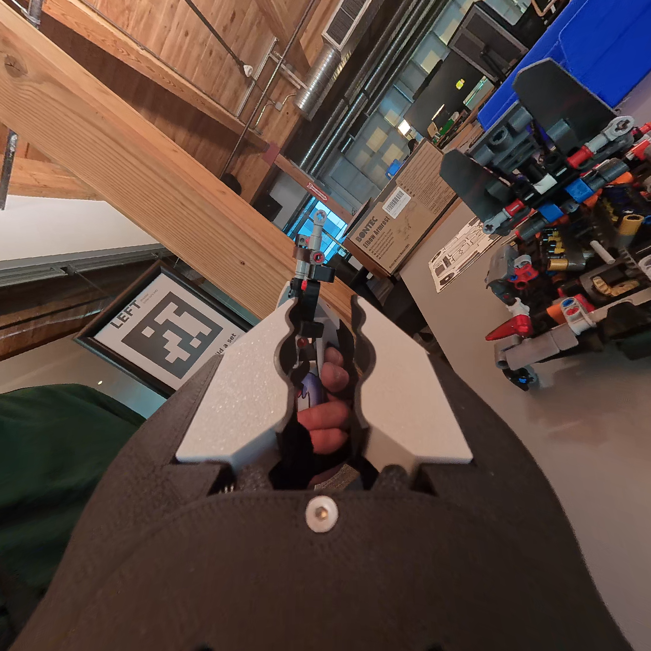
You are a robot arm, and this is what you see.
Q: Find the depth of the surface at (9,210). Give it in centimeters.
A: 191.2 cm
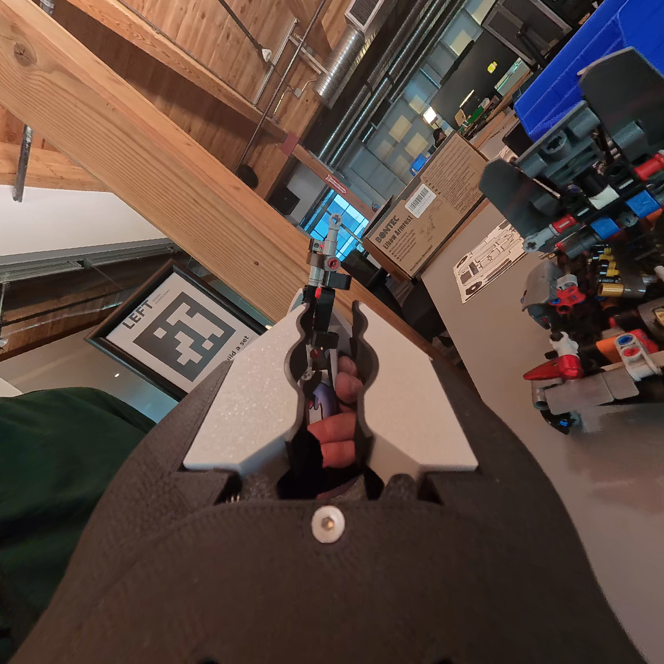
Q: Find the depth of the surface at (175,614). Give it in centimeters.
A: 4.0 cm
